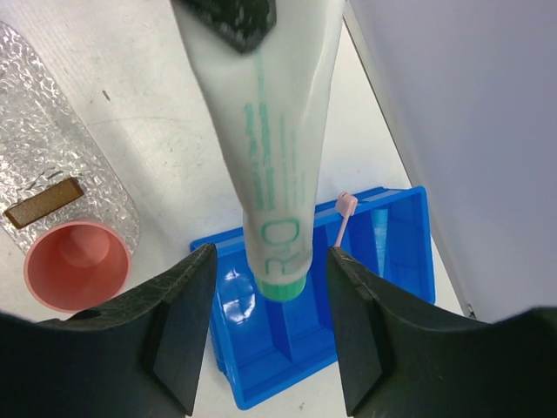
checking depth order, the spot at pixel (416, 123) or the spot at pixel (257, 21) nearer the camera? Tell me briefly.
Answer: The spot at pixel (257, 21) is nearer the lens.
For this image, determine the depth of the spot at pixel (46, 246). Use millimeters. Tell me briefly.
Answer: It's about 305 millimetres away.
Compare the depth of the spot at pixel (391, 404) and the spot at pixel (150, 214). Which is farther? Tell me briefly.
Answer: I think the spot at pixel (150, 214).
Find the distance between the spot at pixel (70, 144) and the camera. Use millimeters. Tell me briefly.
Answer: The depth is 363 millimetres.
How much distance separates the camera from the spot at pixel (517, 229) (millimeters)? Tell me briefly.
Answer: About 548 millimetres from the camera.
